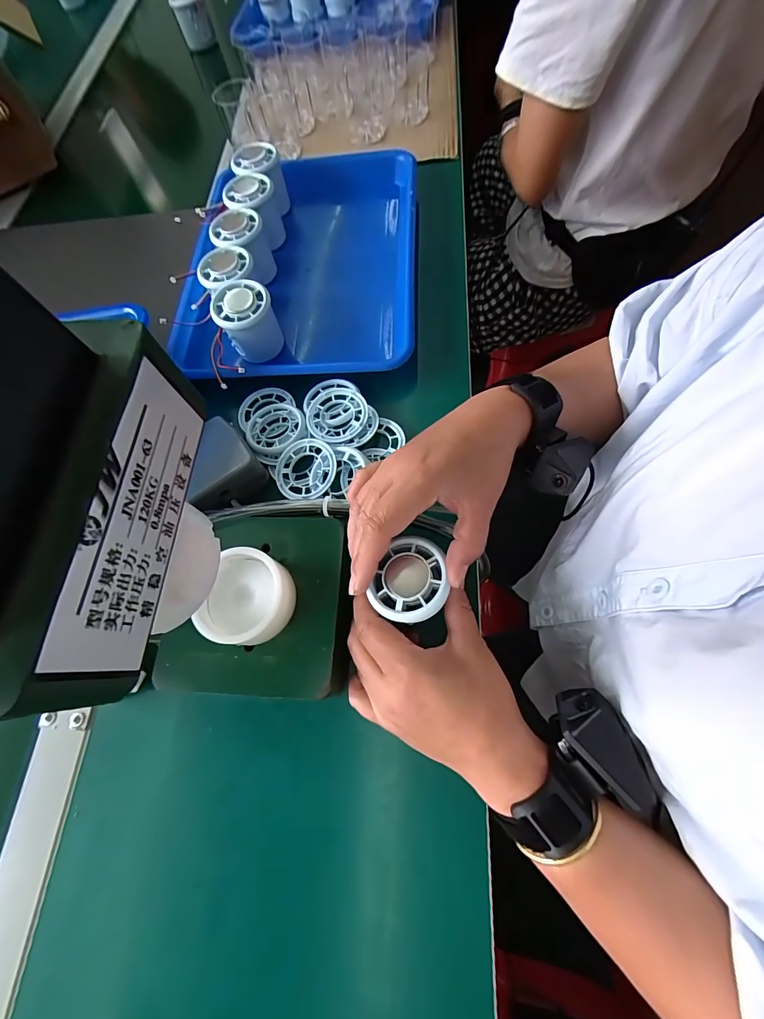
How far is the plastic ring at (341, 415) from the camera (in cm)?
36.0
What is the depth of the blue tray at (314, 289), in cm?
43.2
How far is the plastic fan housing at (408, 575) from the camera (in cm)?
25.5
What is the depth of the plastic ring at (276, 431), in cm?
36.5
